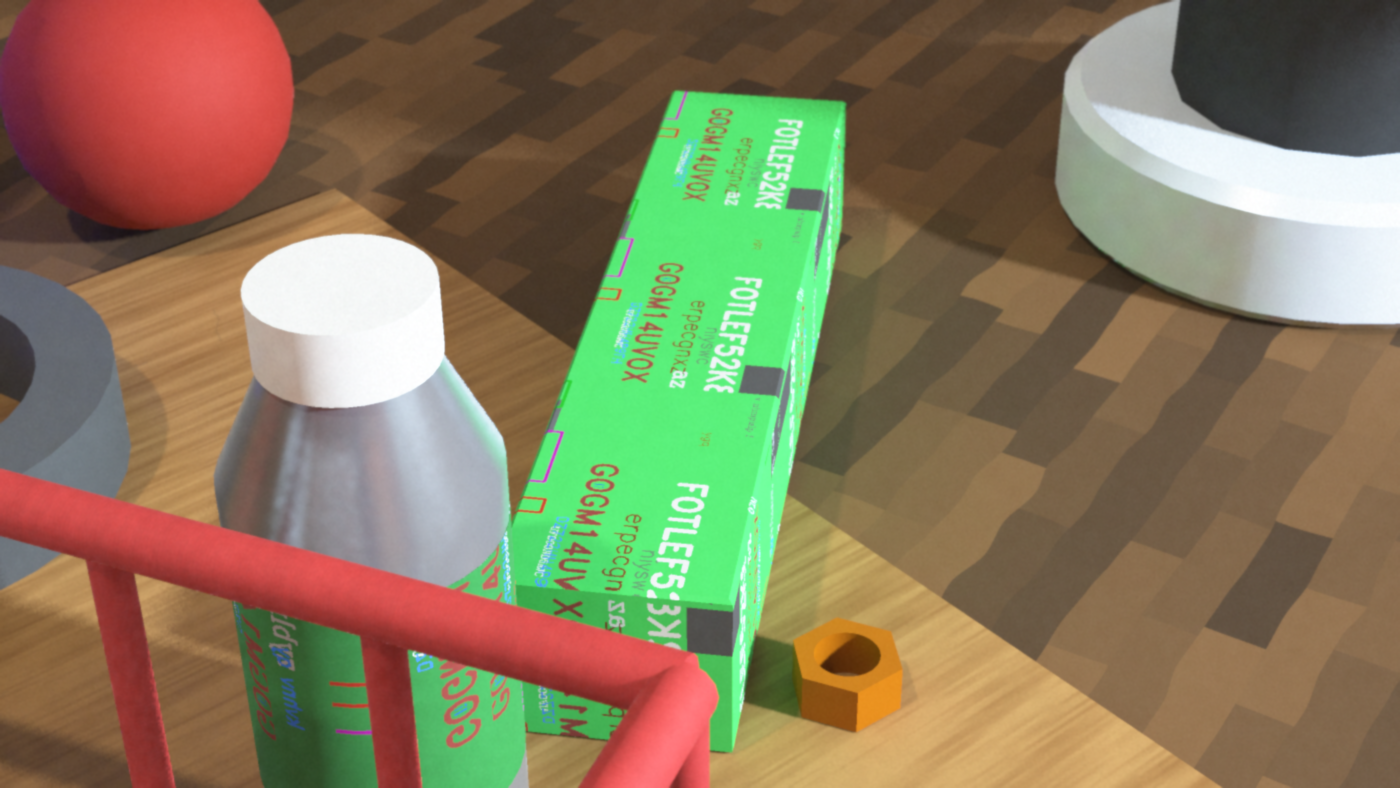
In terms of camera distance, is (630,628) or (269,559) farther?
(630,628)

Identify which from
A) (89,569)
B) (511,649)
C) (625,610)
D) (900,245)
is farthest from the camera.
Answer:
(900,245)

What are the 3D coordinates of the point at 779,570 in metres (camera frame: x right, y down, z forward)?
(0.017, 0.037, 0.453)

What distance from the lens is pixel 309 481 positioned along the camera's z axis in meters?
0.333

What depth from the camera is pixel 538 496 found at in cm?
41.3

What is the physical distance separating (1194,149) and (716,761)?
220 millimetres

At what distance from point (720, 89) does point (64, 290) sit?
0.221 meters

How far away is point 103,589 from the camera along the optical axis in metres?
0.315

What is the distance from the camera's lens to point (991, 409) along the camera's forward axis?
1.663ft

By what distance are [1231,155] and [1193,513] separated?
10.8 centimetres

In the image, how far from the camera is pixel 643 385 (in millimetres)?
444

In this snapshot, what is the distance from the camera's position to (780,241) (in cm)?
49.3

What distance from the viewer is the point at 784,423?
457mm

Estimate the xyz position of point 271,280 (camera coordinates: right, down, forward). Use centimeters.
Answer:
(-6.6, -1.7, 33.5)

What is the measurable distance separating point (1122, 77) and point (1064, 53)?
0.096m

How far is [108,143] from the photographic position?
1.748ft

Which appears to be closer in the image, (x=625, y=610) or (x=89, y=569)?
(x=89, y=569)
